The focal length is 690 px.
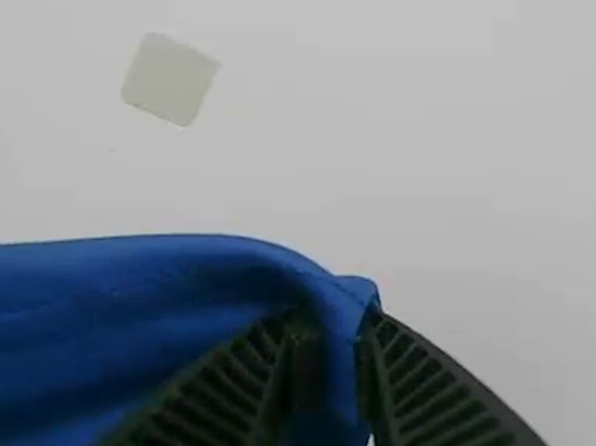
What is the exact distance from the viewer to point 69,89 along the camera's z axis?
0.460 m

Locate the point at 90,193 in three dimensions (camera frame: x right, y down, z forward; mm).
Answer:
(-141, -21, 492)

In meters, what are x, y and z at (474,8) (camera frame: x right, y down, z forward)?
(0.124, -0.151, 0.473)

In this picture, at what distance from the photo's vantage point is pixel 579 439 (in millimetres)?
622

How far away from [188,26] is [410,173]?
189 millimetres

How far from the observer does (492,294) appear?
0.555 meters

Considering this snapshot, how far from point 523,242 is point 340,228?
0.151 m

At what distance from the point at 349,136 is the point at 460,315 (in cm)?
17.6

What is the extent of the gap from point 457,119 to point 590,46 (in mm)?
112

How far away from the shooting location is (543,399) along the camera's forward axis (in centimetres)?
59.8

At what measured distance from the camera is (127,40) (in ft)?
1.497

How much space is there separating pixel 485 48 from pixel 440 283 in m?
0.185

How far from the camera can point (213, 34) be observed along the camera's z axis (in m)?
0.463

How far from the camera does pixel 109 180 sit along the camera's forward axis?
1.610 feet

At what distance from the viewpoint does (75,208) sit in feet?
1.616

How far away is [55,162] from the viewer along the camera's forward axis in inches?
18.83

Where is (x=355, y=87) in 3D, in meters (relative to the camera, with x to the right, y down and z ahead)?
(0.040, -0.096, 0.487)

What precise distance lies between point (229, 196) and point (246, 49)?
10.4 cm
